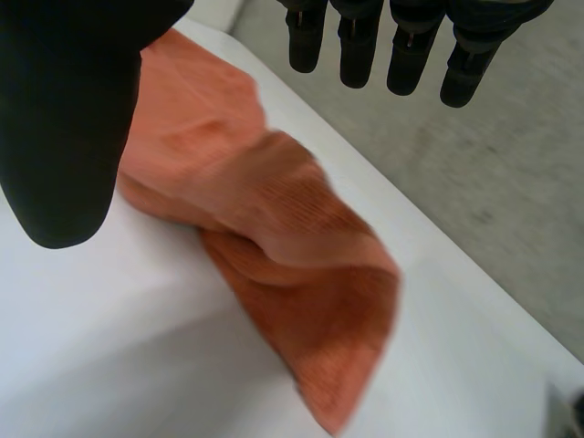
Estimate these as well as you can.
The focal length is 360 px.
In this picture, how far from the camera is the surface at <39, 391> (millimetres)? Maybe 173 millimetres.
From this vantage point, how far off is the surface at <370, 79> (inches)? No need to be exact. 30 inches, roughly.
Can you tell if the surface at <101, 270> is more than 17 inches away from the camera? no
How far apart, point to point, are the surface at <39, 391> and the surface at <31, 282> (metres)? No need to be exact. About 0.06 metres apart.
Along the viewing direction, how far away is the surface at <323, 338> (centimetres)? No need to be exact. The depth is 26 centimetres.
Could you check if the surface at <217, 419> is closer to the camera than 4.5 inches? no
